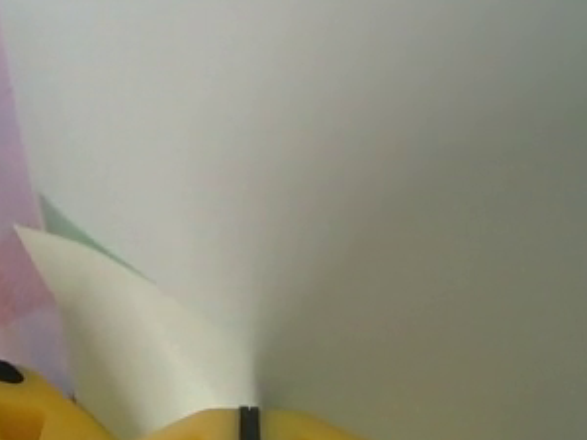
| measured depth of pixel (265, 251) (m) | 0.084 |
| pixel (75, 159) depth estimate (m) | 0.110 |
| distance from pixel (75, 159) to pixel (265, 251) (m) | 0.041 |
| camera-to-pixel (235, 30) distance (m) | 0.072 |
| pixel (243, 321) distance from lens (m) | 0.093 |
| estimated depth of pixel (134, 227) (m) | 0.105 |
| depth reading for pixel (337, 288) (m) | 0.077 |
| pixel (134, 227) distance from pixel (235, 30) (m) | 0.041 |
